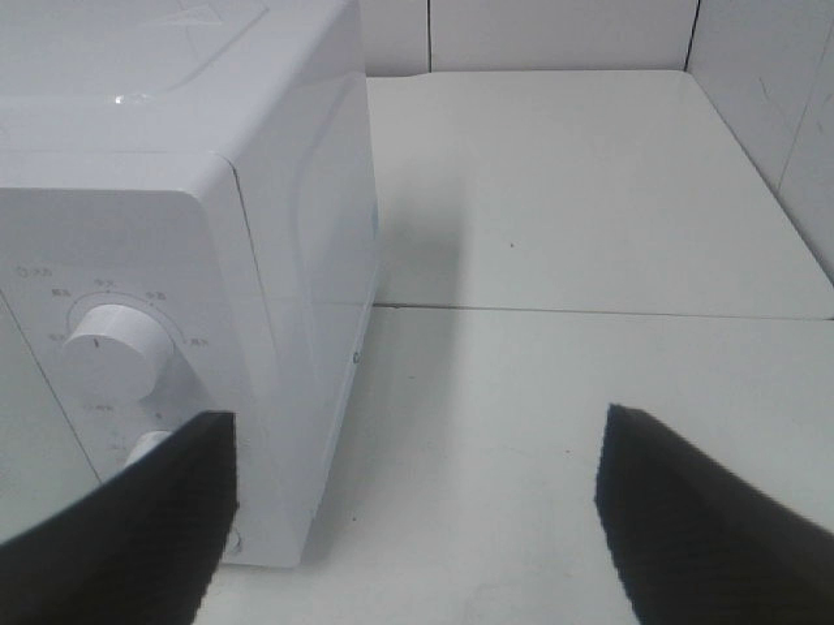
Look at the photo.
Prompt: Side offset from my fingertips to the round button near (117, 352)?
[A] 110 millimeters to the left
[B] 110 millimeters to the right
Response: [A]

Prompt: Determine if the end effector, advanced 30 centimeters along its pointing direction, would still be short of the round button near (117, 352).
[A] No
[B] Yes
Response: [A]

